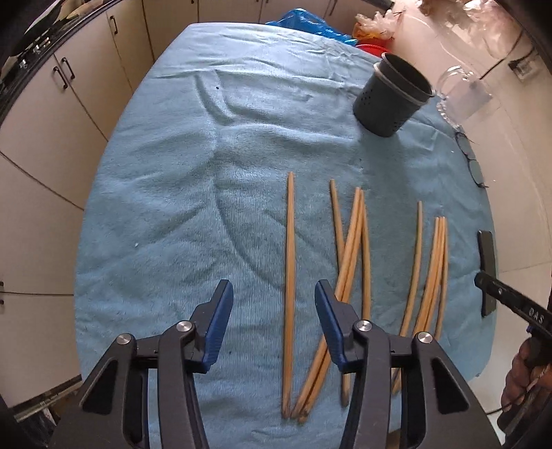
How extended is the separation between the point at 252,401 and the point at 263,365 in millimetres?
39

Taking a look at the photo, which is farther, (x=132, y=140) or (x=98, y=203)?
(x=132, y=140)

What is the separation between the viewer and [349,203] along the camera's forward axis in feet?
0.666

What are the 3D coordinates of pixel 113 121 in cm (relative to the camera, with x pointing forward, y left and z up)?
(80.2, 89.4, 60.6)

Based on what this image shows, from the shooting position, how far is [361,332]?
2.79 inches

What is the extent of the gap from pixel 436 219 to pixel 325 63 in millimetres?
301

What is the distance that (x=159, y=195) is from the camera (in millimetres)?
167

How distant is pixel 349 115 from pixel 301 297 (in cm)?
23.3

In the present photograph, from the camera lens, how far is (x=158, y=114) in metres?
0.186

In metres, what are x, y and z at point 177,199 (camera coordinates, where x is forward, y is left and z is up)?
(0.170, 0.085, 0.027)

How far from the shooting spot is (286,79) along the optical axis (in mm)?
235

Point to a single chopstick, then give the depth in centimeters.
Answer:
(289, 242), 18.0 centimeters

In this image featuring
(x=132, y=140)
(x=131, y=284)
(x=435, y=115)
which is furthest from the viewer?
(x=435, y=115)

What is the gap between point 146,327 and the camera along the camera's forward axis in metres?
0.137

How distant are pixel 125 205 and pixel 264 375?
192 mm

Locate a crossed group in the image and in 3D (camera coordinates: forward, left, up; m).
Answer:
(352, 249), at (0.182, -0.070, -0.017)

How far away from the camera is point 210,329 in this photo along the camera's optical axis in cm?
7.5

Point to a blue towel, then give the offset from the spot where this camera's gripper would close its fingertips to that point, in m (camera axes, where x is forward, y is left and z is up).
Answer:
[179, 214], offset (0.037, 0.081, 0.048)

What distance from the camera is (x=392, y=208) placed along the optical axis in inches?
8.45

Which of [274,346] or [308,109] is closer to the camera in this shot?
[274,346]
